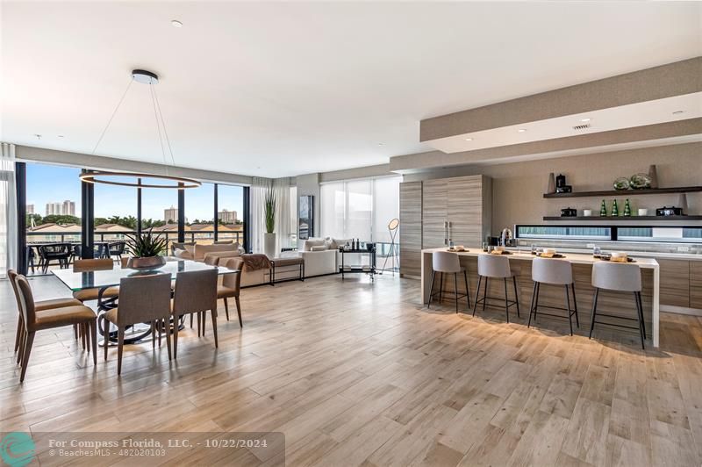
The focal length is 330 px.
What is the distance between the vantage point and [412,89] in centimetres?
386

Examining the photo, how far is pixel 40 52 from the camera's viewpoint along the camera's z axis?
3.02 m

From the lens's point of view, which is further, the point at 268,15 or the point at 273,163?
the point at 273,163

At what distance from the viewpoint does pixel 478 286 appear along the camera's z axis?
15.1ft

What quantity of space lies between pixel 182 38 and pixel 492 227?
6236mm

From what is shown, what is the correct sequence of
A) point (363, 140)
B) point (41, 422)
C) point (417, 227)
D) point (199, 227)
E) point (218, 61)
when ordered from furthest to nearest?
point (199, 227), point (417, 227), point (363, 140), point (218, 61), point (41, 422)

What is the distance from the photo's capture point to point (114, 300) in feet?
12.6

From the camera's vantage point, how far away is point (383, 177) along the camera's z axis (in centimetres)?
893

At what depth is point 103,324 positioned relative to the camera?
14.4 feet

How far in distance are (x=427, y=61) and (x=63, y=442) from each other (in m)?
4.02

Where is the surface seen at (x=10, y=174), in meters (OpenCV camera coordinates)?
(-6.95, -1.21, 6.67)

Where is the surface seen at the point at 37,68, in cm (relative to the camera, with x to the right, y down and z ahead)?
(-322, -169, 335)

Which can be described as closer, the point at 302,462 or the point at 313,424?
the point at 302,462

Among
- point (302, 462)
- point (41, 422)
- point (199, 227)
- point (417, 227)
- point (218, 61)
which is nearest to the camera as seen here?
point (302, 462)

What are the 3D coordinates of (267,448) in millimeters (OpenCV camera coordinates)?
(-490, 1254, 1907)

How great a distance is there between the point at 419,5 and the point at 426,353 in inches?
119

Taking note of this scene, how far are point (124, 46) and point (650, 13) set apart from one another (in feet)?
14.1

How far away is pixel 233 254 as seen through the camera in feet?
22.7

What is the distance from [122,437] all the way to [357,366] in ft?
5.81

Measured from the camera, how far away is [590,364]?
303 centimetres

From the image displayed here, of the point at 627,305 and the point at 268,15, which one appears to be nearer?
the point at 268,15

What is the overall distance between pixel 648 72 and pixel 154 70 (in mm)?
5077

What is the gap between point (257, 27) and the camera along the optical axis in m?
2.64
